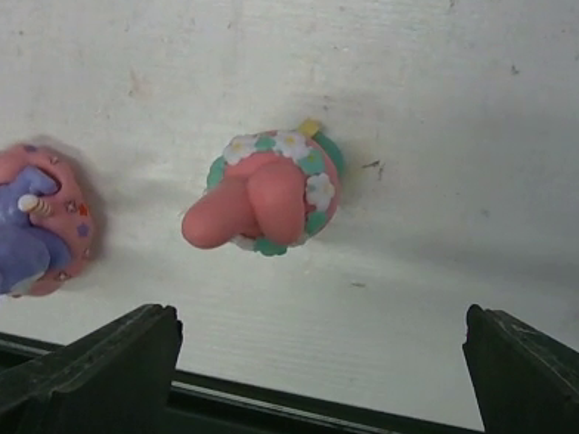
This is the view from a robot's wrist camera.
<question>In the picture, does the pink toy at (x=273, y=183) sit to the left or to the right of the jaws of the gripper?
a) right
b) left</question>
<answer>b</answer>
<question>Is advancing the gripper 0.56 in too little to take its fingertips up to the pink toy?
a) No
b) Yes</question>
<answer>b</answer>
